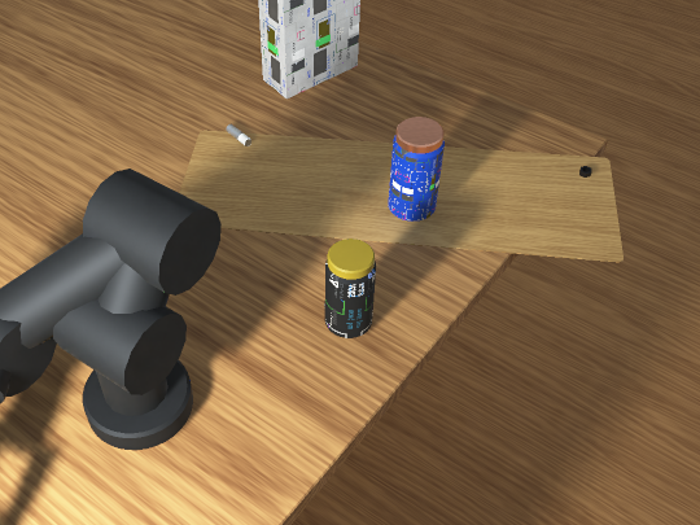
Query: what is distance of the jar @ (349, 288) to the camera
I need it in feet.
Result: approx. 3 ft
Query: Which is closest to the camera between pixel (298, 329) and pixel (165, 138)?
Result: pixel (298, 329)
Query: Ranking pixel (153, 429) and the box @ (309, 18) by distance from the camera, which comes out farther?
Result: the box @ (309, 18)
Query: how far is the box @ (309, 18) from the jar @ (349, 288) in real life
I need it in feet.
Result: approx. 2 ft
